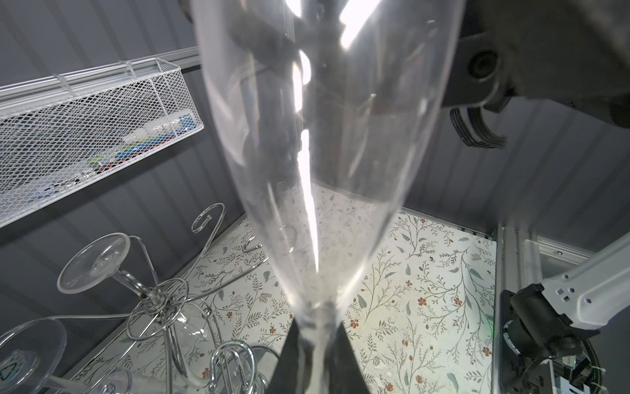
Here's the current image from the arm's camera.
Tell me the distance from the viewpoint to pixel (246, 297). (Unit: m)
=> roughly 0.551 m
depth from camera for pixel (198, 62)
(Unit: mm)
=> roughly 515 mm
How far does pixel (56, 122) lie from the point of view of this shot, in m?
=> roughly 0.308 m
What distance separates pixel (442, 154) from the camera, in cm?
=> roughly 62.2 cm
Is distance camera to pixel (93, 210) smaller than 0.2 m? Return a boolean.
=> false
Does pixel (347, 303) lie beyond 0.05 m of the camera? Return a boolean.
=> true
